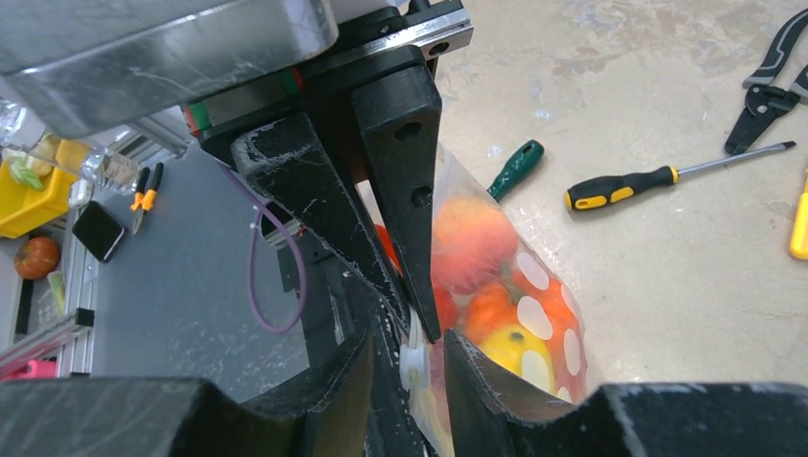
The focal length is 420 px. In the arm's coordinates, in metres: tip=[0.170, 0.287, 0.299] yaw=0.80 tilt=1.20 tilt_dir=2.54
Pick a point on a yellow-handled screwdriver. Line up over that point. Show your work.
Yellow-handled screwdriver: pixel (620, 184)
Where the gripper would land: (528, 388)
Error right in the image ≈ 0.114 m
Error up in the image ≈ 0.178 m
Image right, in the arm's axes = (cos(yaw), sin(yaw)) = (cos(0.80), sin(0.80)) = (0.697, 0.717)
Image up, in the arm's axes = (-sin(yaw), cos(yaw)) = (-0.717, 0.697)
Move = error right × image right + error up × image up = 0.114 × (0.697, 0.717) + 0.178 × (-0.717, 0.697) = (-0.048, 0.206) m
New position = tip + move = (0.170, 0.287) + (-0.048, 0.206) = (0.122, 0.493) m
Length of the move = √((-0.048)² + 0.206²) = 0.212 m
Lined up before moving (within 0.02 m)? 0.212 ≥ 0.02, so no
